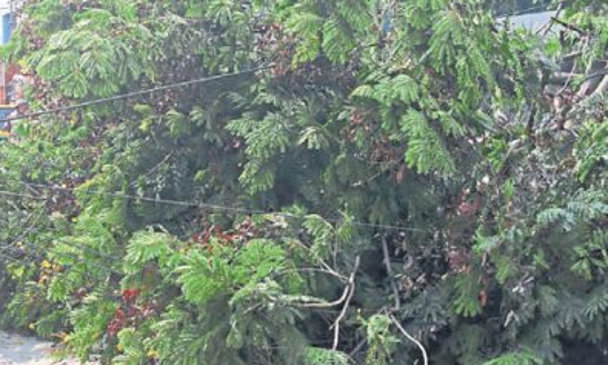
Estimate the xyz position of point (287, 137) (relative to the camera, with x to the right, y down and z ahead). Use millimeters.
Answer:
(-112, -294, 6304)

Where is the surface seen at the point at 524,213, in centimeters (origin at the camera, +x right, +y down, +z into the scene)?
(144, 20, 640)

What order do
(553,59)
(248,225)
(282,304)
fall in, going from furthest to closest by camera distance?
(553,59)
(248,225)
(282,304)

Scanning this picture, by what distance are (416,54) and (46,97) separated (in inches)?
148

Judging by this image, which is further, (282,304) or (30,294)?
(30,294)

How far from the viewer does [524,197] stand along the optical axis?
651 centimetres

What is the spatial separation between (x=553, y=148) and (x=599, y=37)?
127 centimetres

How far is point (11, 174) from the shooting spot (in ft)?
28.6

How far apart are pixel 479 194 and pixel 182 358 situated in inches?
95.2

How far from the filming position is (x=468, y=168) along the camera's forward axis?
6.61 meters

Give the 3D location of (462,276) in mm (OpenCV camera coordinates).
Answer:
(1034, 613, 6341)

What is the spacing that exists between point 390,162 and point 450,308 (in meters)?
1.08

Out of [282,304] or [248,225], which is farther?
[248,225]

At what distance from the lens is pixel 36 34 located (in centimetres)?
817

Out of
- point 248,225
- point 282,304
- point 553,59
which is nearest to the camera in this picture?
point 282,304

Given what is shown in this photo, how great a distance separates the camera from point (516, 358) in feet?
20.2

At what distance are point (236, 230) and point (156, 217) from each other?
1263 millimetres

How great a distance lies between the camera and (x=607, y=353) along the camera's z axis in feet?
22.1

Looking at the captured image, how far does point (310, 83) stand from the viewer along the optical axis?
6.84 meters

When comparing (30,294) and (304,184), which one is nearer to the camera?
(304,184)

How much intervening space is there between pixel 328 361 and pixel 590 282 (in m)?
2.18

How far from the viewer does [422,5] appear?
19.4 feet

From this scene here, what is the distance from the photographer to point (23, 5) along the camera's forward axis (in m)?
8.40
